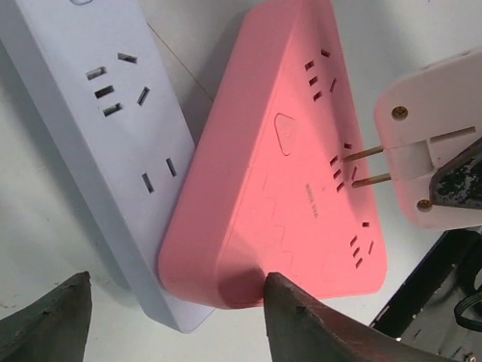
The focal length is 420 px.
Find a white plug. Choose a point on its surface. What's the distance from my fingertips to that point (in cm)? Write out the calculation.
Where the fingertips would meet: at (176, 282), depth ≈ 14.9 cm
White plug: at (83, 51), depth ≈ 13.2 cm
Forward = object depth - fingertip depth = 13.2 - 14.9 = -1.7 cm
Right of the fingertips ≈ -3.0 cm
Down from the fingertips ≈ -7.6 cm
Straight-line distance = √(forward² + right² + down²) = √((-1.7)² + (-3.0)² + (-7.6)²) = 8.3 cm
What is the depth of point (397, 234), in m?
0.265
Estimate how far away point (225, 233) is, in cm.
13.8
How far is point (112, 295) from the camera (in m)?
0.192
